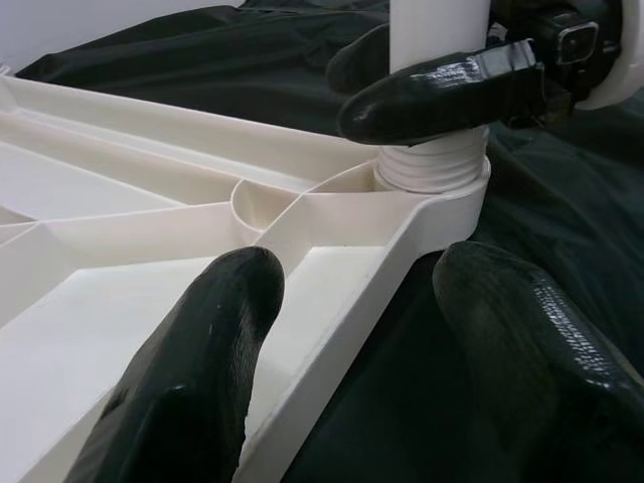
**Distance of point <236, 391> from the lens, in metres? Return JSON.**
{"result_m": 0.068}

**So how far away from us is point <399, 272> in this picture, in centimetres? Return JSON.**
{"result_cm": 16.6}

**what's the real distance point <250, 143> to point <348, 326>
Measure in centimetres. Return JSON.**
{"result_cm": 13.0}

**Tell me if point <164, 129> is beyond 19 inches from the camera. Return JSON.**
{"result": false}

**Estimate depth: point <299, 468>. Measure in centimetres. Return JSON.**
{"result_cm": 12.0}

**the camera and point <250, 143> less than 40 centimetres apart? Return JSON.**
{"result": true}

